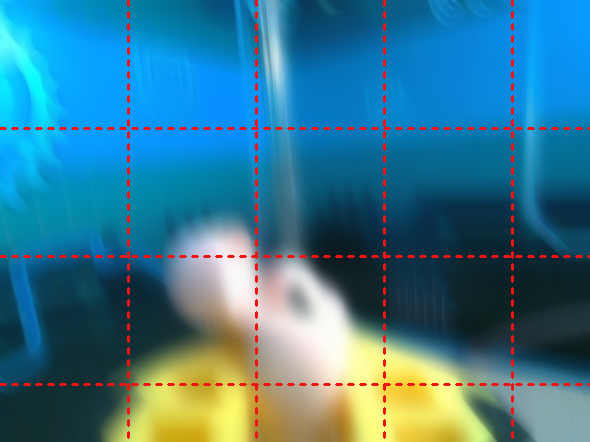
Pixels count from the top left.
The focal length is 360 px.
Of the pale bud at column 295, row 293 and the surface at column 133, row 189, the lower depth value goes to the pale bud at column 295, row 293.
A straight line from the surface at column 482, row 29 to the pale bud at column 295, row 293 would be 692 millimeters long.
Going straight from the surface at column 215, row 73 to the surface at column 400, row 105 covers 370 millimeters.
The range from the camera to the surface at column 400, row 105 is 692 millimeters.
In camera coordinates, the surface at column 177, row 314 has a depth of 649 millimeters.
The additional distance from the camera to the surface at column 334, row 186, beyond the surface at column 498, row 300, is 156 millimeters.
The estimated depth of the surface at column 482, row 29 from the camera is 589 millimeters.
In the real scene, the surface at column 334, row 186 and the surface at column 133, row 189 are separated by 421 millimeters, point to point.
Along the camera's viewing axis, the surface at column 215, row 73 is 709 millimeters out.
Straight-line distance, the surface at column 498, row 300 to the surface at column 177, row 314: 588 millimeters.
